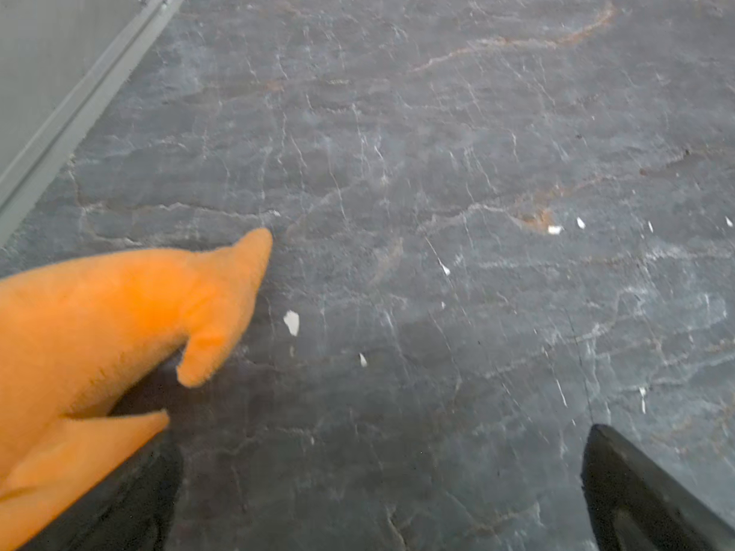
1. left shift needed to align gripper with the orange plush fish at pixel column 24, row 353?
Yes
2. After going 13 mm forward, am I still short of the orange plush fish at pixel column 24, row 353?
Yes
